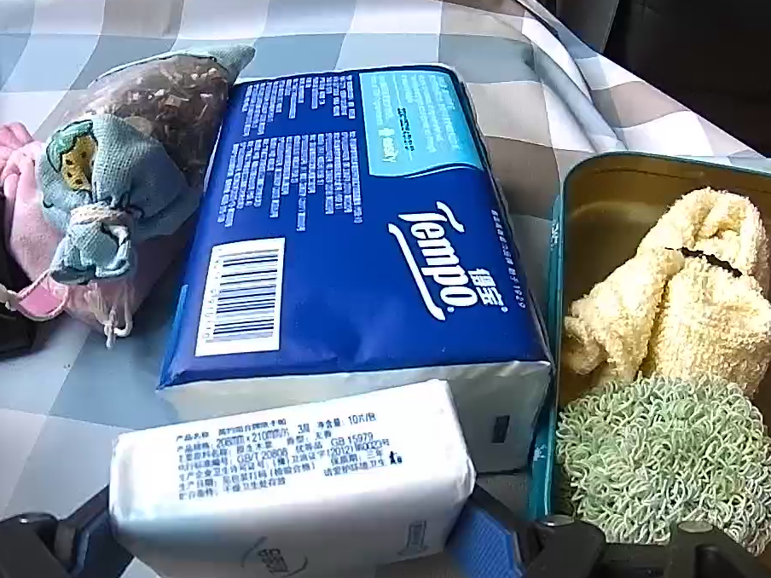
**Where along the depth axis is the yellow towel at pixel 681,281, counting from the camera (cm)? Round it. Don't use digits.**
seventeen centimetres

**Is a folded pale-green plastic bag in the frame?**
no

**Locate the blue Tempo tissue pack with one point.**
358,222

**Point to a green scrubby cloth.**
665,462

